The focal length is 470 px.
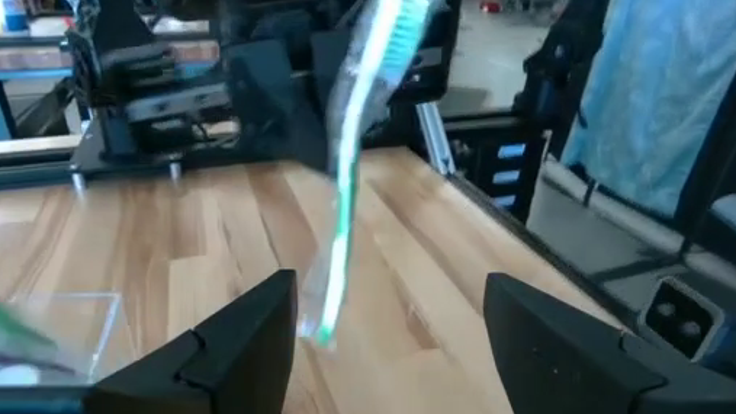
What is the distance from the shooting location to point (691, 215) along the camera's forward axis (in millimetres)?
1947

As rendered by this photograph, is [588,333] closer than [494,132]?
Yes

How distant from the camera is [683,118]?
1923 millimetres

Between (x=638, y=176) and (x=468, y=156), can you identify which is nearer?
(x=468, y=156)

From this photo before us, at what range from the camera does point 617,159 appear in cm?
221.3

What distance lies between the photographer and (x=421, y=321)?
349 millimetres

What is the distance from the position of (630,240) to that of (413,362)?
83.33 inches

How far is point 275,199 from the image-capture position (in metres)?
0.525

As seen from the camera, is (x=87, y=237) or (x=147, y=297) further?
(x=87, y=237)

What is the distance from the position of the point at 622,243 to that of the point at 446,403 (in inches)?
81.92

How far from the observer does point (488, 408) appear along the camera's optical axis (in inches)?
11.03

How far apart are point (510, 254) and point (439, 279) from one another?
0.080 metres

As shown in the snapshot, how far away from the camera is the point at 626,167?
218.0 cm

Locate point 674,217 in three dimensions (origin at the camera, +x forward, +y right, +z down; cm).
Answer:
(201.2, 129.0, 4.4)

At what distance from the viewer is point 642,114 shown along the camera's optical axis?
207.0cm

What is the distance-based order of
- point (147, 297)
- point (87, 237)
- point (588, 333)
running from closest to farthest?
point (588, 333), point (147, 297), point (87, 237)

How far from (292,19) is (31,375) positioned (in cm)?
19.2

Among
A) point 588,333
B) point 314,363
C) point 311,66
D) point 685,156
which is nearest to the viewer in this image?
point 588,333

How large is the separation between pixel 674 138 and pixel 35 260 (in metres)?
2.221

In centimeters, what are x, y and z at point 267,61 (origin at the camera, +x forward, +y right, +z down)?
(22.1, -4.7, -6.8)

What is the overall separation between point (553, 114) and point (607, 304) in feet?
1.363

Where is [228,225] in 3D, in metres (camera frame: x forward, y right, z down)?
(0.472, -0.142, 0.019)

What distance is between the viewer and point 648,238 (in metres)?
2.094
